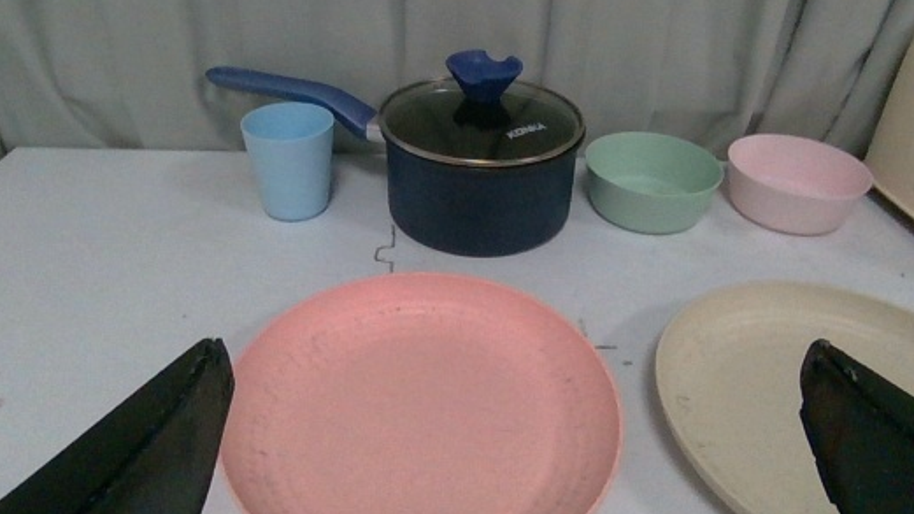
Query: How far ahead of the fingertips, along the gripper's axis, is the cream plate near [732, 349]? [cm] Digits only.
Result: 27.7
Query: Estimate how far the cream plate near [732, 349] sits to the left or right of the gripper tips. [cm] Digits only. Positive means left.
Result: -18.9
Query: On which side, left or right, of the fingers is the pink plate near [425, 428]?
Result: left
Query: How far to go forward till I'm level with the pink plate near [425, 428]? [cm] Digits only.
Result: 21.8
Query: In the wrist-mounted camera's frame, is an up or a down shift needed to point at the cream plate near [732, 349]?
Result: down
